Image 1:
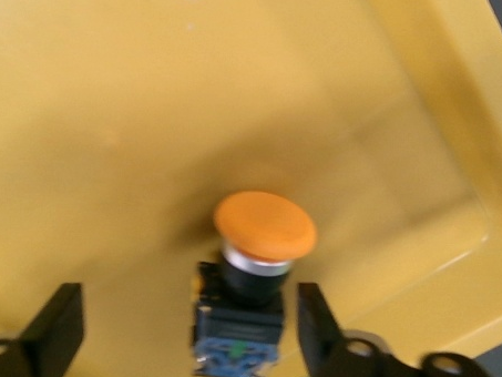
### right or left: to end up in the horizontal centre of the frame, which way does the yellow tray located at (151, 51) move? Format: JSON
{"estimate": "right"}

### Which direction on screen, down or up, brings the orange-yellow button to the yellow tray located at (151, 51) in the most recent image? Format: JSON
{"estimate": "up"}

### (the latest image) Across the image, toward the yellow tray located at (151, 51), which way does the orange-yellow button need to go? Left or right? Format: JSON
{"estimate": "left"}

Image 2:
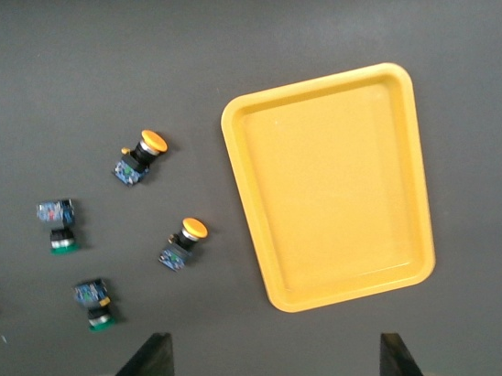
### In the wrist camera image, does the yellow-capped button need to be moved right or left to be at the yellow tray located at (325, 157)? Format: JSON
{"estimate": "right"}

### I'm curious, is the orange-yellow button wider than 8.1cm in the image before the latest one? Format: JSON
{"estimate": false}

